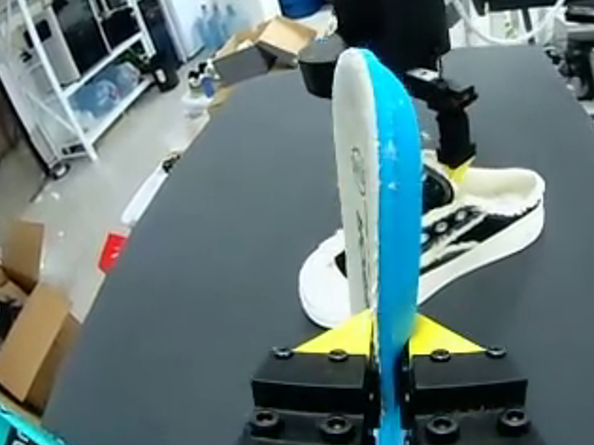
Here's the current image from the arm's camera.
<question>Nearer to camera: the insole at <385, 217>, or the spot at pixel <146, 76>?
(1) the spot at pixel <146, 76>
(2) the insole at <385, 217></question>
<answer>(2) the insole at <385, 217></answer>
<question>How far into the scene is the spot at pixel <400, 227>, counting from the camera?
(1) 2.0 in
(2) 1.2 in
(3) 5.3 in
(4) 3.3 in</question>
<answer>(4) 3.3 in</answer>
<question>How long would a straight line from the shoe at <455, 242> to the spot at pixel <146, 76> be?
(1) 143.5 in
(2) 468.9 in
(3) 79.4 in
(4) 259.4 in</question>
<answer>(1) 143.5 in</answer>
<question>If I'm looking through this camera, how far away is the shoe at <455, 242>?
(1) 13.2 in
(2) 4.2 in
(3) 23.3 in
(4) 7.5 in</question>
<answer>(1) 13.2 in</answer>
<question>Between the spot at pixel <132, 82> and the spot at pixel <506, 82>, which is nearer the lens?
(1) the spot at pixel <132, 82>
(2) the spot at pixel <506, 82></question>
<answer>(2) the spot at pixel <506, 82></answer>
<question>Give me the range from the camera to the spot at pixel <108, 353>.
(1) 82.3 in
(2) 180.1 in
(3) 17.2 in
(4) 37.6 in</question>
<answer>(3) 17.2 in</answer>
